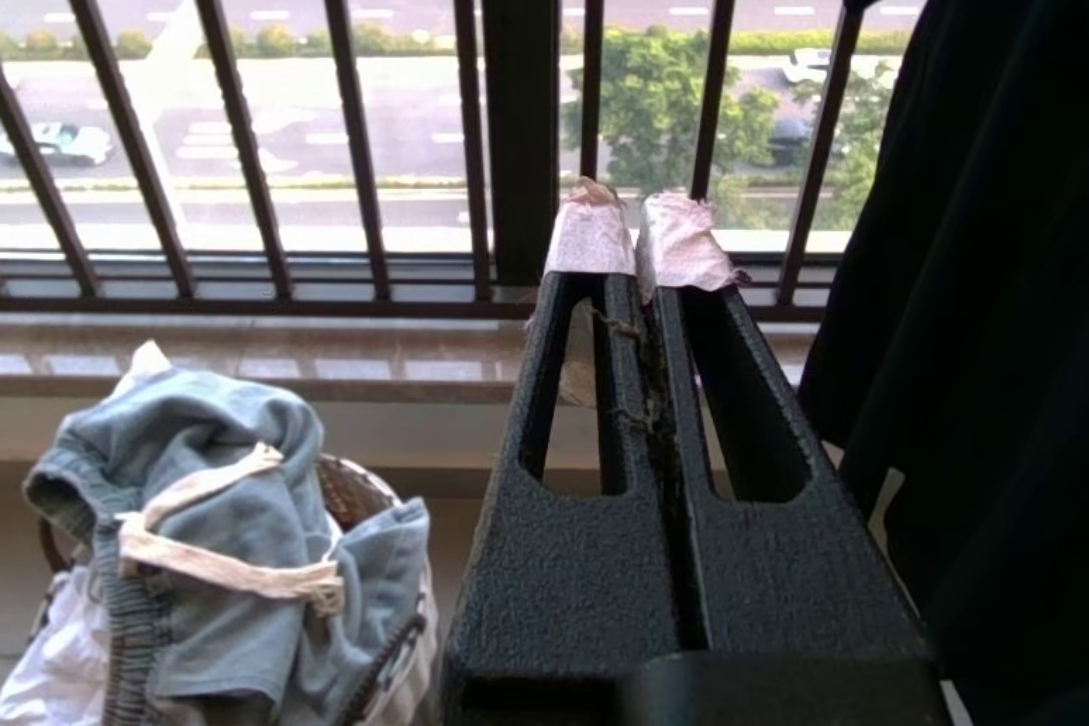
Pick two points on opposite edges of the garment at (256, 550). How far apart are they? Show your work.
Real span ≈ 29.4 cm
Edges: (91, 550), (425, 552)
Span in the image = √((425 - 91)² + (552 - 550)²) = 334 px
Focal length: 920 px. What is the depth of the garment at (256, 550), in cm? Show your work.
Depth = focal length × real span / span in the image = 920 × 29.4 / 334 = 81.0 cm
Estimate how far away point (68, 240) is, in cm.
111.7
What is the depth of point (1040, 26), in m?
0.409
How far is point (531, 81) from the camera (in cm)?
98.7
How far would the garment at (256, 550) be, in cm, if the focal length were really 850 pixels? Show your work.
Depth = focal length × real span / span in the image = 850 × 29.4 / 334 = 74.8 cm
